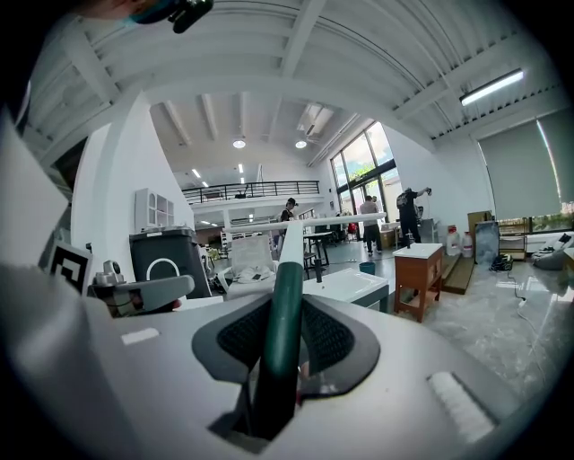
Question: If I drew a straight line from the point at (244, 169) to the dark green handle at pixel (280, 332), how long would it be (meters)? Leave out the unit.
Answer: 7.12

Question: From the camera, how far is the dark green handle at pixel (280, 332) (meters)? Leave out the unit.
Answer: 0.08

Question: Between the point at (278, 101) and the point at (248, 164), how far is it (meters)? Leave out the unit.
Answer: 3.15

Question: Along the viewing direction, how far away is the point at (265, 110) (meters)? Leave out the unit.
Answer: 4.23

